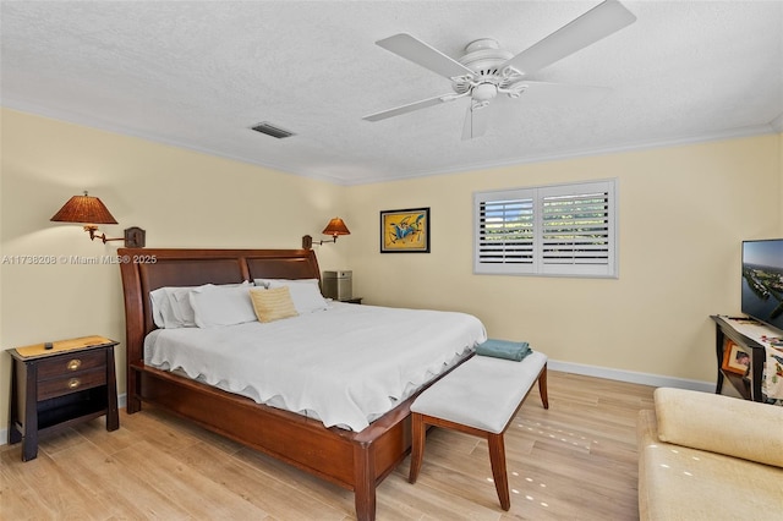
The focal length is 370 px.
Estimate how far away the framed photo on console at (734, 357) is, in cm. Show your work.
Edge pixels: (731, 340), (732, 372)
Physical size: about 25.7 cm
Size in pixels = sqrt((732 - 731)^2 + (372 - 340)^2) = 32 px
Depth = focal length * physical size / size in pixels = 370 * 25.7 / 32 = 297.2 cm
